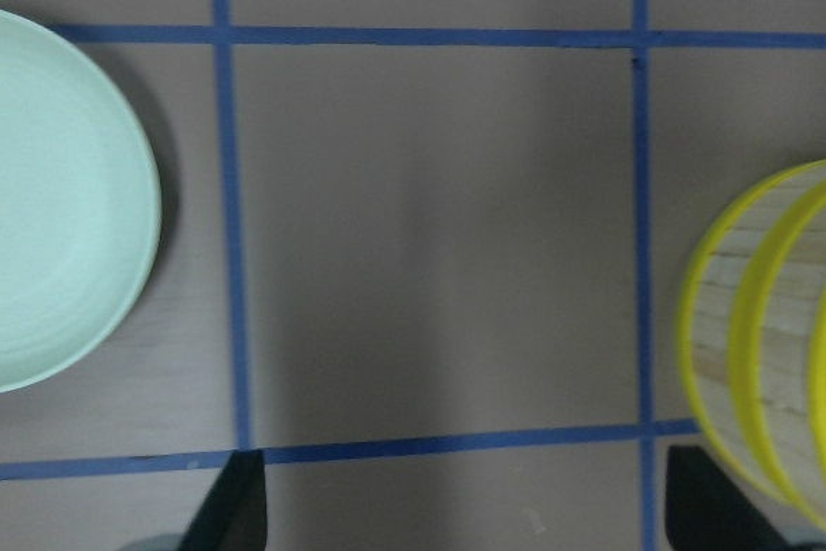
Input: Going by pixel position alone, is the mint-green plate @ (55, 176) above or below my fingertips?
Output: above
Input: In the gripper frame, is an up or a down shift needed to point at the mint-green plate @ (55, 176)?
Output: up
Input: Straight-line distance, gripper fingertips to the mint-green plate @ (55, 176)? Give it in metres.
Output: 0.30
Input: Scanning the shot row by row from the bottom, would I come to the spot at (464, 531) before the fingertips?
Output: yes
